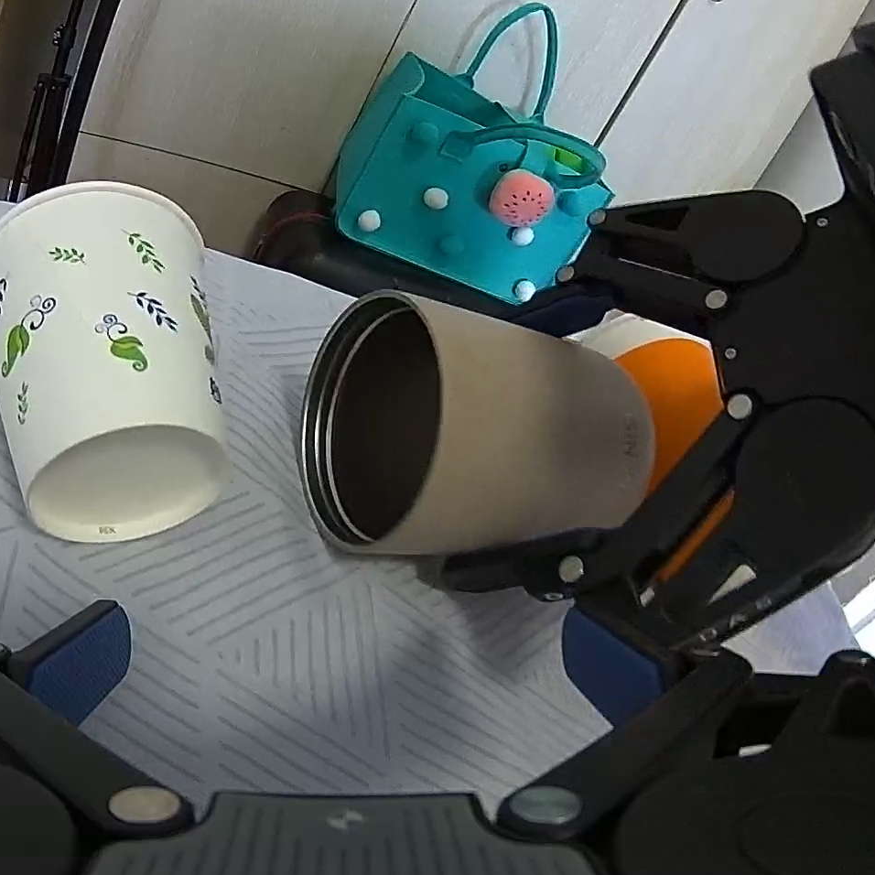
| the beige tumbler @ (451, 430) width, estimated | 6.5 centimetres |
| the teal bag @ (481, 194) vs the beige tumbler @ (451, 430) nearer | the beige tumbler |
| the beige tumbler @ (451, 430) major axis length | 11.4 centimetres |
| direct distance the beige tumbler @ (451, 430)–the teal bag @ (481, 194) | 63.1 centimetres |
